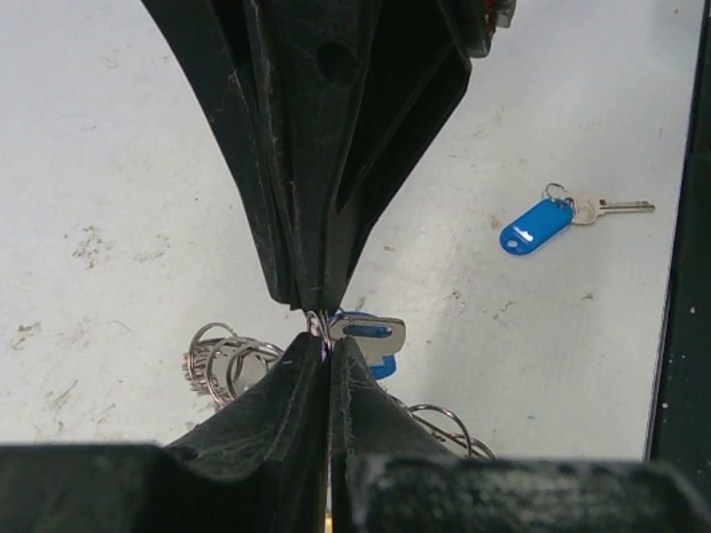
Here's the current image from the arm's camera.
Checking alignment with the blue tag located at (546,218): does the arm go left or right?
Right.
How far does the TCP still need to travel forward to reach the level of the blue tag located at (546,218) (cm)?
Approximately 16.3 cm.
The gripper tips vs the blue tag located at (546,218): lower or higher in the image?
Lower.
